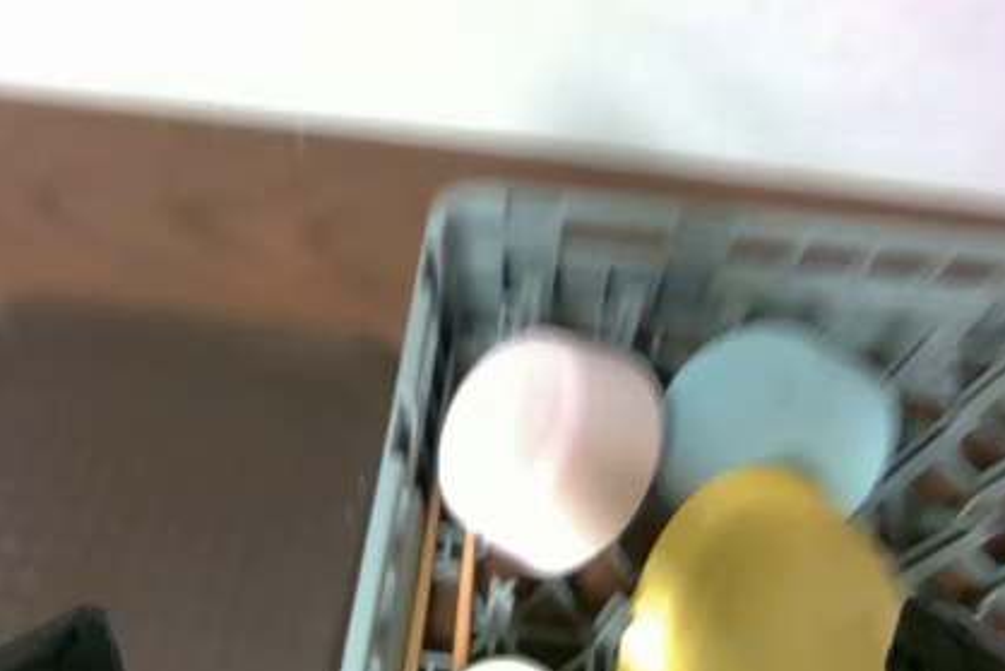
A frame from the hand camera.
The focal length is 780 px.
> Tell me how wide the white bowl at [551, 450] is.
10.8 centimetres
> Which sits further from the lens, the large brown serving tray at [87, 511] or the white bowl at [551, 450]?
the large brown serving tray
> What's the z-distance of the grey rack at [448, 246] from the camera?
42.8 centimetres
